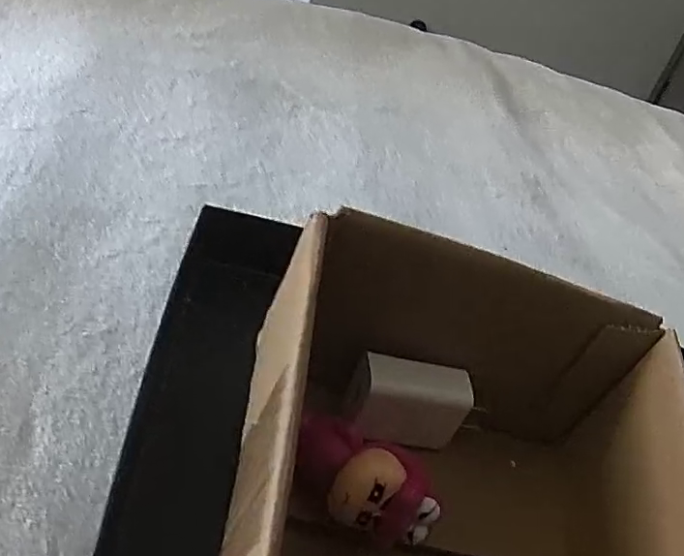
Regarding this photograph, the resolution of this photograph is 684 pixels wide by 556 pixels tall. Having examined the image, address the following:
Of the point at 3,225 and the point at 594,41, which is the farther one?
the point at 594,41

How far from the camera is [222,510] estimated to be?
0.266 meters

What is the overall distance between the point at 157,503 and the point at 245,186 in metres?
0.231

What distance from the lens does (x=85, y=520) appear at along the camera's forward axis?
24.9 centimetres

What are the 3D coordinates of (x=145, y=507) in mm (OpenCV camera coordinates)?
(-74, 85, 254)

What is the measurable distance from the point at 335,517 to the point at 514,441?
0.112m

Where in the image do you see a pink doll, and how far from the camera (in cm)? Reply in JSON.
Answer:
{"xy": [366, 481], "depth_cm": 24.8}

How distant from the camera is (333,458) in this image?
0.843ft

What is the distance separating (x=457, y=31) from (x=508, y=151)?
4.006 feet

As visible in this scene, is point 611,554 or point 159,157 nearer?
point 611,554

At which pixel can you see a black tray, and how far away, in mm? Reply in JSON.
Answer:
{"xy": [158, 418], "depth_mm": 283}

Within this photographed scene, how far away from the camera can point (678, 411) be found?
0.835 ft

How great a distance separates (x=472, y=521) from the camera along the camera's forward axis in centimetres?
29.0

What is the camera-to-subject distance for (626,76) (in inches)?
69.11

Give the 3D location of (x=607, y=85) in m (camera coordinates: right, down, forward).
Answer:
(0.701, -0.528, 1.776)

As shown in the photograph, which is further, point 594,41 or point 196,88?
point 594,41

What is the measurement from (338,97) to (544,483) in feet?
1.150

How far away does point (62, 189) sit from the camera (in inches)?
15.27

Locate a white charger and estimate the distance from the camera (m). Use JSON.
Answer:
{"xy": [414, 394], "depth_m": 0.285}

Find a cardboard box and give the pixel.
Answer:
(264,477)

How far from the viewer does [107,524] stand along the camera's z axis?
22.5 cm
